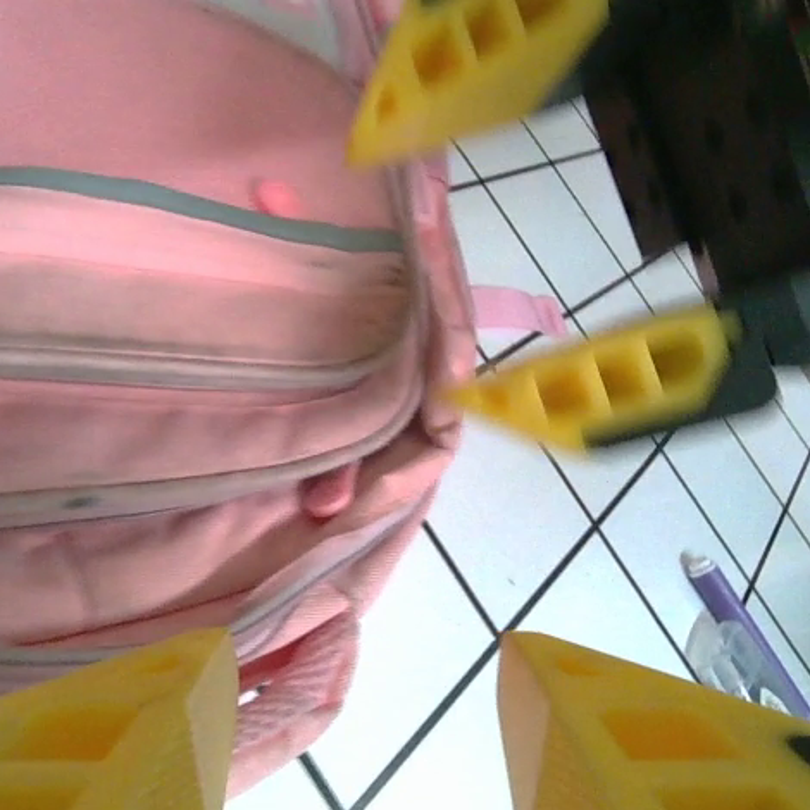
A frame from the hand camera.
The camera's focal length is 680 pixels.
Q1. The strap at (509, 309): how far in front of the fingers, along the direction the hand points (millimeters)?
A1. About 307 mm

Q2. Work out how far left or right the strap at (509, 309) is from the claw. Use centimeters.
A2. Right by 8.4 cm

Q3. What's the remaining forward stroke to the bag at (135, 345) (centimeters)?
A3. About 9.7 cm

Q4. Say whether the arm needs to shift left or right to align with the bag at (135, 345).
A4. Left

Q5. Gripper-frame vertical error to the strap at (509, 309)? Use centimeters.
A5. Down by 4.5 cm

